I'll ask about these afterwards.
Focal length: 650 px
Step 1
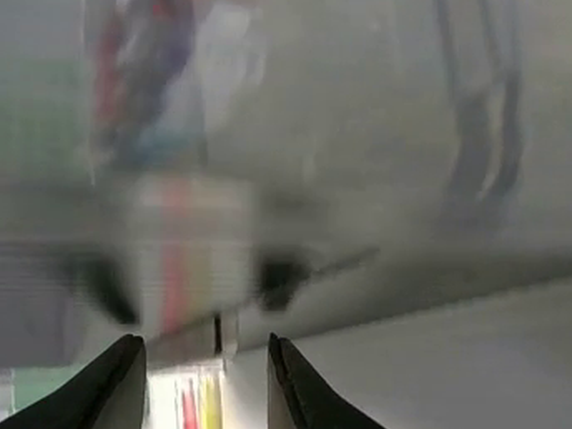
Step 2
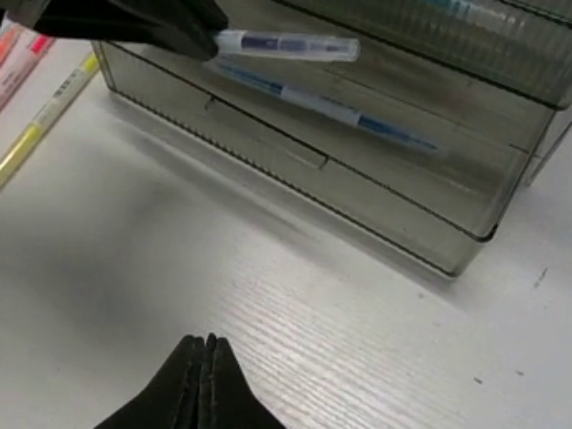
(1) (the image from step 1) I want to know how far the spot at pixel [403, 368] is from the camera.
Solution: Close to 16.7 cm.
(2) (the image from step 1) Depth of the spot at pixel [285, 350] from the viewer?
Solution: The spot at pixel [285, 350] sits about 13.3 cm away.
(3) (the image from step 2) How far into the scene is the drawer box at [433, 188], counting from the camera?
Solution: I'd estimate 37.8 cm.
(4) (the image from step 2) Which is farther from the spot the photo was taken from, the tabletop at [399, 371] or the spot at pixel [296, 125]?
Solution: the spot at pixel [296, 125]
